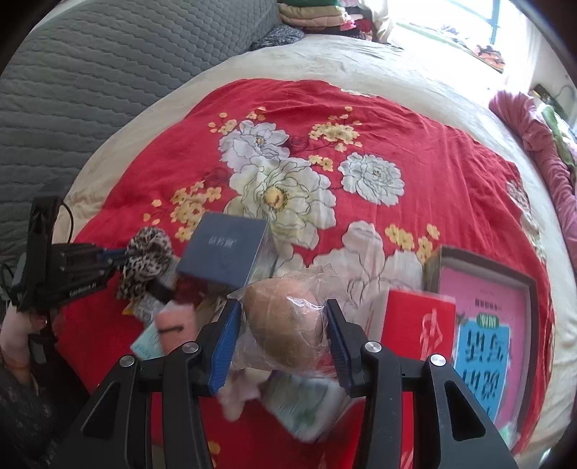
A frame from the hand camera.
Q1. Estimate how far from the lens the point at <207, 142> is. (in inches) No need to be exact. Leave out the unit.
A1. 15

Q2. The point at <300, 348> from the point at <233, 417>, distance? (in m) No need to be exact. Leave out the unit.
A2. 0.13

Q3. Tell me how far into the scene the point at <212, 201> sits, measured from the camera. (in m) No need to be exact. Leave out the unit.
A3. 0.30

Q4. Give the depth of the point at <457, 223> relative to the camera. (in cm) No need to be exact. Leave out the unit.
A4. 26

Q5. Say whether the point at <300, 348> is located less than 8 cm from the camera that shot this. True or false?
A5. False.

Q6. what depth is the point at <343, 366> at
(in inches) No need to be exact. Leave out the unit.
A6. 3

